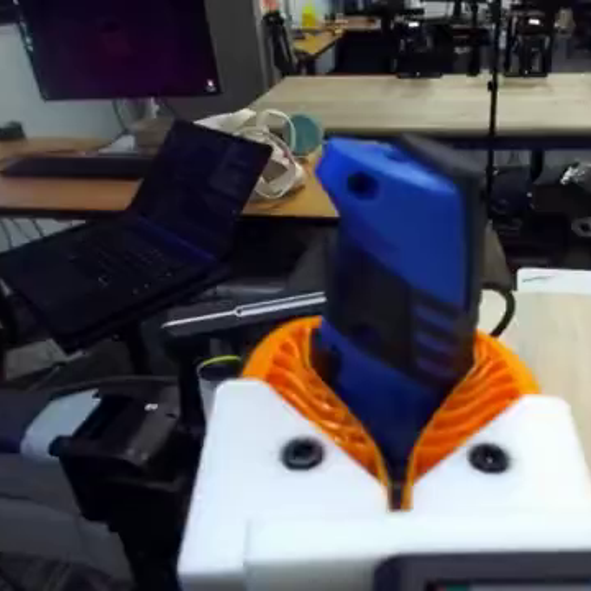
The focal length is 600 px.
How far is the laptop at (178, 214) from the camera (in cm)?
86.0
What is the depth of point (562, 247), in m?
2.69
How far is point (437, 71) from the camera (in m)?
2.96
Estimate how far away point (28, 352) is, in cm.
231.3
